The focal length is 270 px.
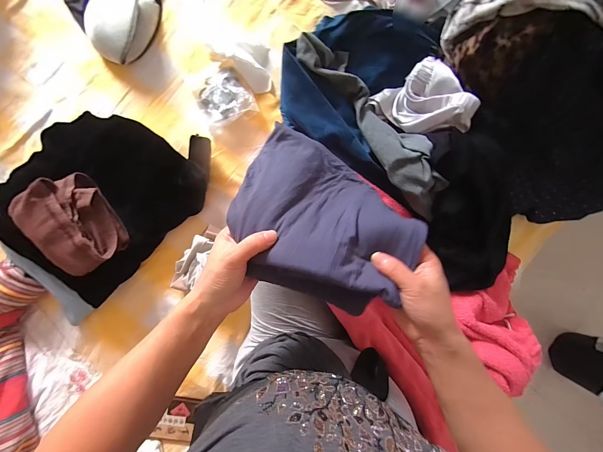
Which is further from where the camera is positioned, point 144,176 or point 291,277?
point 144,176

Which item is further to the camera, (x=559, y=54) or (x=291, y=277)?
(x=559, y=54)

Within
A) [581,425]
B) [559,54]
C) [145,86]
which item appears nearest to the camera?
[559,54]

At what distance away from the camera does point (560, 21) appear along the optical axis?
15.30 inches

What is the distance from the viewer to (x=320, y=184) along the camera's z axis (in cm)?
39.0

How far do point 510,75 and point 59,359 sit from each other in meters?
0.934

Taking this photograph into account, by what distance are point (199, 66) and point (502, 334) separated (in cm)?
79.4

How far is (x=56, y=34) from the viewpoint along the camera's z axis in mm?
562

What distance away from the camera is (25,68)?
1.820 feet

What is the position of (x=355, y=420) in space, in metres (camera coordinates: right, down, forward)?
(0.055, 0.194, 0.274)

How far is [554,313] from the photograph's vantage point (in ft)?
3.740

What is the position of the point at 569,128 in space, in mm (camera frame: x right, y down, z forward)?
(444, -161, 454)

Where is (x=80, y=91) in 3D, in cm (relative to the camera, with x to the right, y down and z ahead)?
(-44.8, -27.4, 55.6)

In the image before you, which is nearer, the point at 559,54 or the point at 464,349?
the point at 464,349

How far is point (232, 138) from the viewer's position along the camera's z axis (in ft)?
1.824

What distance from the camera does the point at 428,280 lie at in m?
0.300

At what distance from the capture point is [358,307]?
32.4 centimetres

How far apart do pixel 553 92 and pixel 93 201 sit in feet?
2.509

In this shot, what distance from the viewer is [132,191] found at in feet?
1.634

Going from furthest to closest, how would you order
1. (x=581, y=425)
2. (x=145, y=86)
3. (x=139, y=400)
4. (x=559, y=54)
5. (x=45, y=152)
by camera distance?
1. (x=581, y=425)
2. (x=145, y=86)
3. (x=45, y=152)
4. (x=559, y=54)
5. (x=139, y=400)

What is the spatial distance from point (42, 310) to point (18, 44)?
53.9 cm

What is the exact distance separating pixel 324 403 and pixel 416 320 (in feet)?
0.423

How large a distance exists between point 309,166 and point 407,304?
21.4 cm
